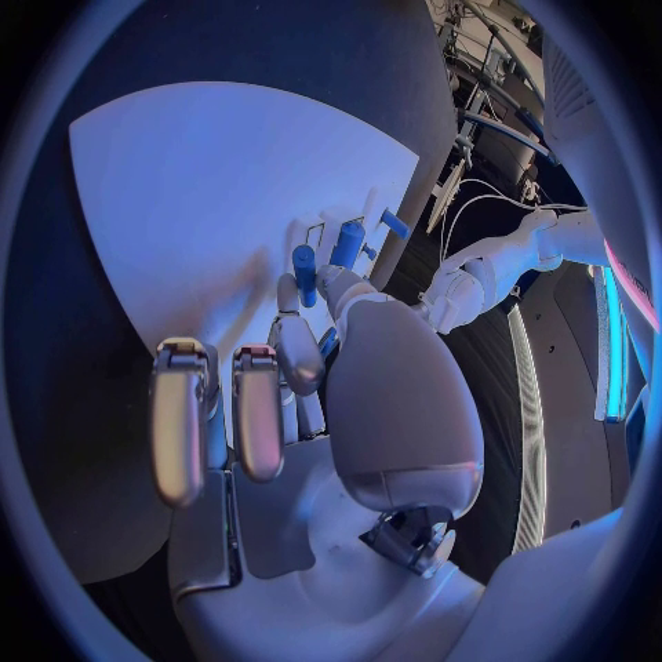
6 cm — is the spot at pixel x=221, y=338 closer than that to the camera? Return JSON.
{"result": false}
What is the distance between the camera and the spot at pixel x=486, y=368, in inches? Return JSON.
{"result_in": 48.1}
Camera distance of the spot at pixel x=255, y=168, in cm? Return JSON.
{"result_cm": 7.9}
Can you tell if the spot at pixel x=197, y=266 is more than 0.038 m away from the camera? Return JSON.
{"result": true}
